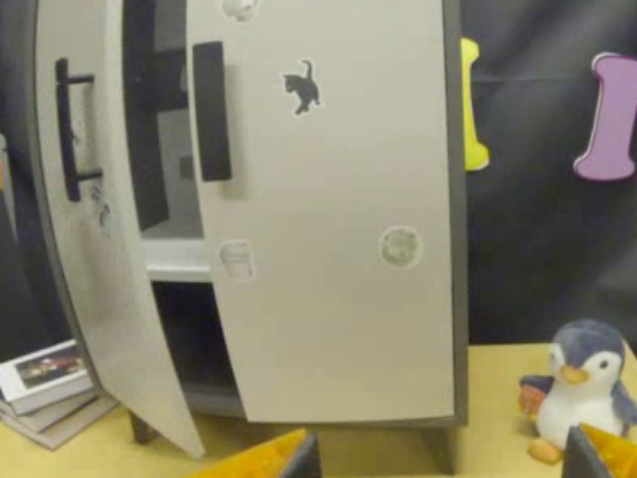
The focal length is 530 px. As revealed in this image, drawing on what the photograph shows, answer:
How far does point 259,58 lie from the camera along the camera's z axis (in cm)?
48.3

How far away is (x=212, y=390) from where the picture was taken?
0.72m

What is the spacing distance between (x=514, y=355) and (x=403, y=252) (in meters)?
0.59

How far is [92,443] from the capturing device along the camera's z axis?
31.21 inches

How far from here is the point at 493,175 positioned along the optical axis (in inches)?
38.53

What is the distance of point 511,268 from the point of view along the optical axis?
3.375 feet

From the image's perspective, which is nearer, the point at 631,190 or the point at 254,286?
the point at 254,286

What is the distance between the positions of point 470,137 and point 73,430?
3.273ft

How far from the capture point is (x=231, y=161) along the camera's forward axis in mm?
521

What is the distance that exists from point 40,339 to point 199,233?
41.58 inches

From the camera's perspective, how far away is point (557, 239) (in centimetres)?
98.7

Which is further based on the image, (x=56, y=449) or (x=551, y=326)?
(x=551, y=326)

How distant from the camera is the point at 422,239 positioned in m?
0.50

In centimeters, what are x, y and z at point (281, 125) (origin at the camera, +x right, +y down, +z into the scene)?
(-3.9, -12.5, 49.9)

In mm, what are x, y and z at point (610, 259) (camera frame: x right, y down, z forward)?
(618, 50, 971)

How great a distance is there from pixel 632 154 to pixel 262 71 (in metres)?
0.80

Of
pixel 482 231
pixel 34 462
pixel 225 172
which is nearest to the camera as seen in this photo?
pixel 225 172

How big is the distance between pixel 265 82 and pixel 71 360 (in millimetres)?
679

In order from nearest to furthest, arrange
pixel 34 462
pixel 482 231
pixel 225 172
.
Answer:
pixel 225 172, pixel 34 462, pixel 482 231

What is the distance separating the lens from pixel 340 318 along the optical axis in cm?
55.2

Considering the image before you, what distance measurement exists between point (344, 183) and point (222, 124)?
0.14m

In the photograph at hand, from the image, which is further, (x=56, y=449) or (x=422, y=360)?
(x=56, y=449)

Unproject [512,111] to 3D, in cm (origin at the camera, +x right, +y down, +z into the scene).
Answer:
(37.3, -28.8, 93.1)
